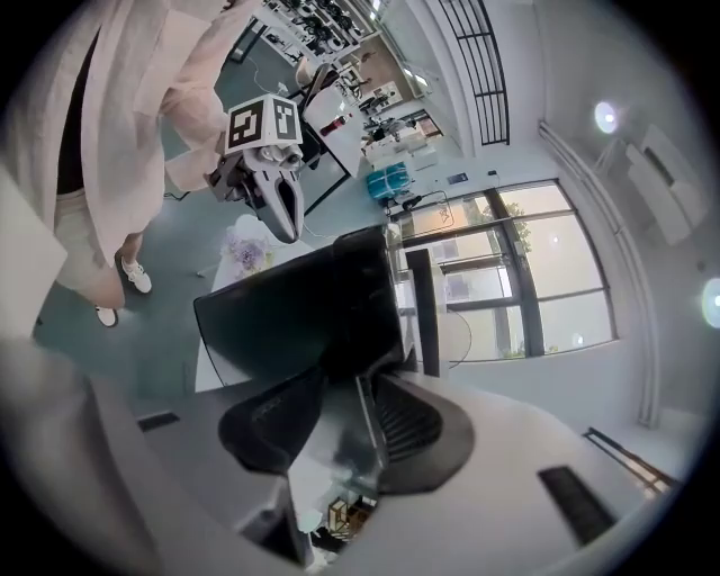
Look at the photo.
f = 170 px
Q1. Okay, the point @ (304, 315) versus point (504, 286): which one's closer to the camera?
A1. Of the point @ (304, 315) and point (504, 286), the one in front from the camera's view is the point @ (304, 315).

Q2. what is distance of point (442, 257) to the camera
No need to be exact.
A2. The camera depth at point (442, 257) is 3.3 metres.

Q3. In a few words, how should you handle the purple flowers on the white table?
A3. Gently, without crushing the petals.

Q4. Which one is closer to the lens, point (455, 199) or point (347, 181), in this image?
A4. In the depth comparison of point (455, 199) and point (347, 181), the closer one is point (347, 181).

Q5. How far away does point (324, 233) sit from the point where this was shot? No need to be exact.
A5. Looking through the camera, point (324, 233) is about 2.1 metres away.

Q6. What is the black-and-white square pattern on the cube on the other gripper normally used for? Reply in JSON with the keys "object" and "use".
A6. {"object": "black-and-white square marker", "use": "letting a camera track position and orientation"}

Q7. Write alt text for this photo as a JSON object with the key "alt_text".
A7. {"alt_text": "Fisheye view from a gripper holding a dark object in a bright room, with a person in a pale jacket and another gripper bearing a black-and-white marker nearby."}

